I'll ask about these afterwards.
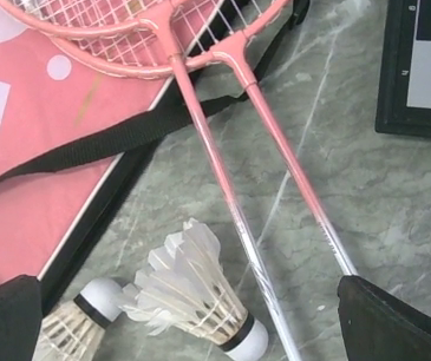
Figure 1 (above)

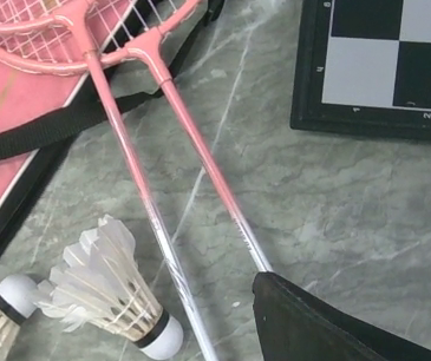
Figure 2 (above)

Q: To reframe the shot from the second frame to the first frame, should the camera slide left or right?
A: left
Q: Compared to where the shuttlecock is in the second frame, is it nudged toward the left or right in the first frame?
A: right
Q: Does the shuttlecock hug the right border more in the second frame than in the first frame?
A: no
